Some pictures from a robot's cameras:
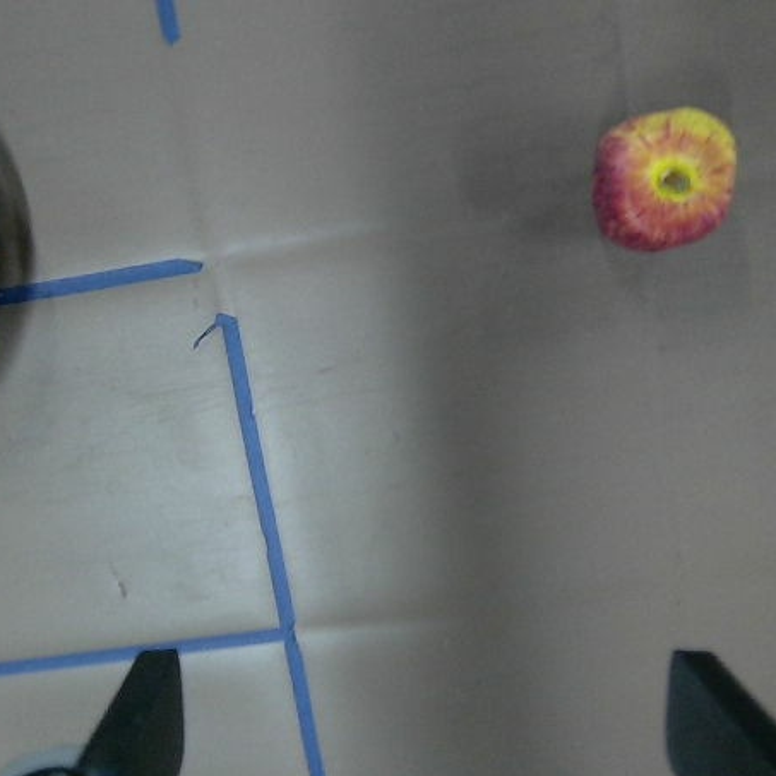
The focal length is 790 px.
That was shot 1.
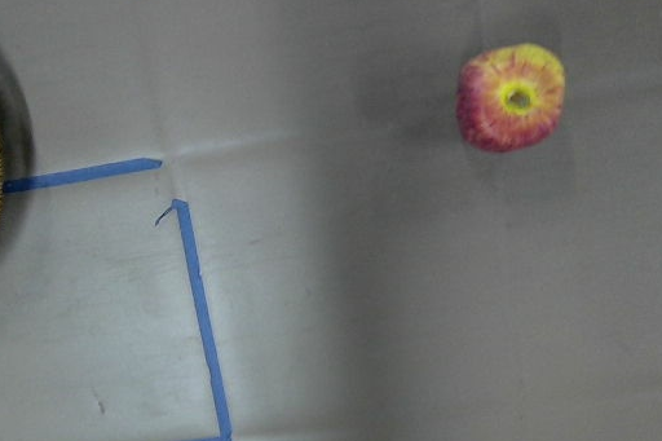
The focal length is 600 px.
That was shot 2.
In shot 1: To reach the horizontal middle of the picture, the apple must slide left.
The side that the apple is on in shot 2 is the right.
